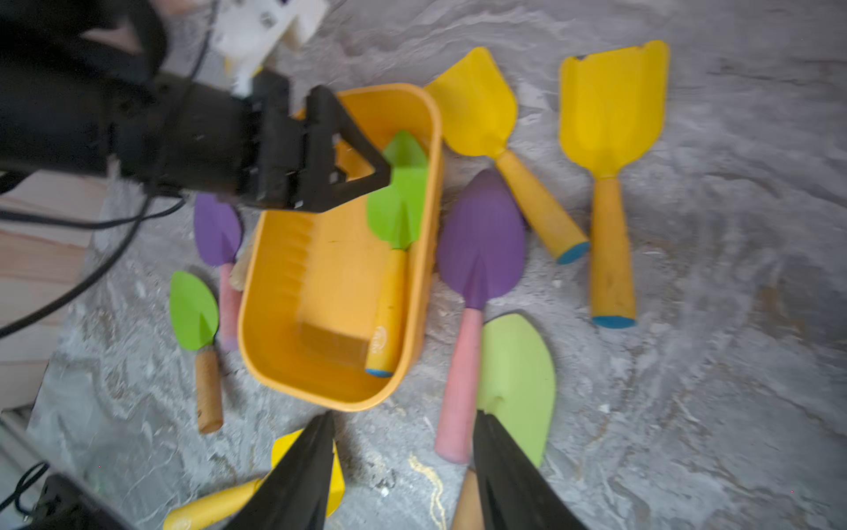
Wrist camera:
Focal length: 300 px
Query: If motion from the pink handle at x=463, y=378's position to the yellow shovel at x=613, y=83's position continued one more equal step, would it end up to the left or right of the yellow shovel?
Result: right
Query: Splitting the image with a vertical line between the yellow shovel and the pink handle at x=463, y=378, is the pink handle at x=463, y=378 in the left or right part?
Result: left
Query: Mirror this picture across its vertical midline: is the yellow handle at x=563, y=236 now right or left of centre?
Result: left
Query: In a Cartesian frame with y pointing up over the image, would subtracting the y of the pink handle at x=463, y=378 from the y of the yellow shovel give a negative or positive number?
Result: positive
